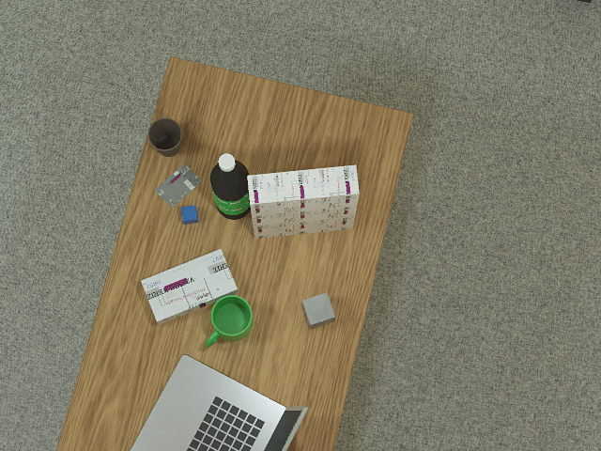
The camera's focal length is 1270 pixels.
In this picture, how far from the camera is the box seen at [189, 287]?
2.56 m.
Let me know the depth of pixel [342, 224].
2.57 m.
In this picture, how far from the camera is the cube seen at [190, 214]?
2.60 m.
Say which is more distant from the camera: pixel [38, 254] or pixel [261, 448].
Pixel [38, 254].
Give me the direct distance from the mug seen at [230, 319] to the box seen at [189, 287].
0.11 m.
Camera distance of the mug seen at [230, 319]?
2.58 m.
